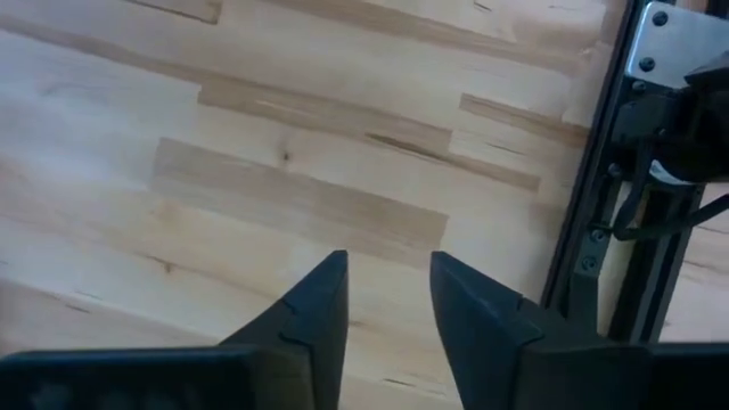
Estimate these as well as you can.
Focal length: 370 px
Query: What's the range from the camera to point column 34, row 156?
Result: About 27 cm.
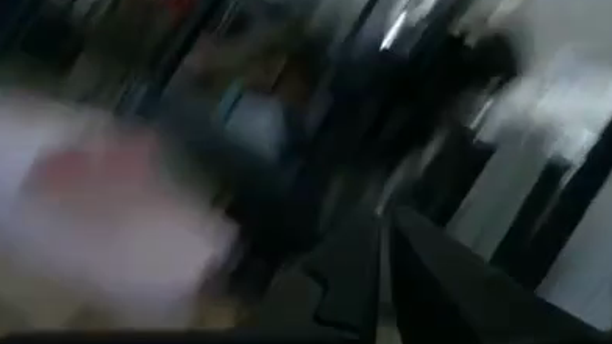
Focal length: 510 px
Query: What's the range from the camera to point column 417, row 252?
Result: About 8 cm.
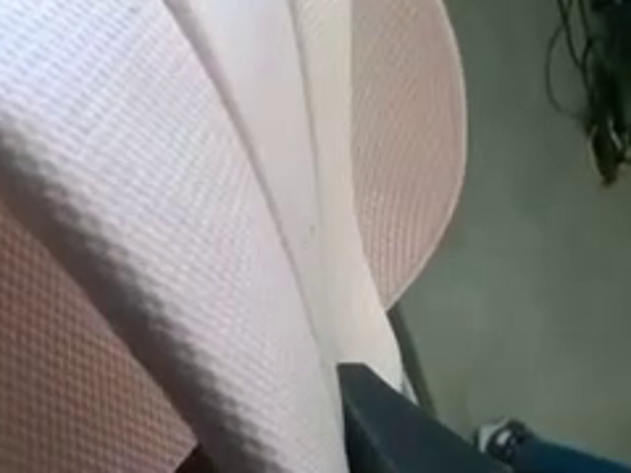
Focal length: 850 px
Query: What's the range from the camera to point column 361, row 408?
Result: About 9 cm.
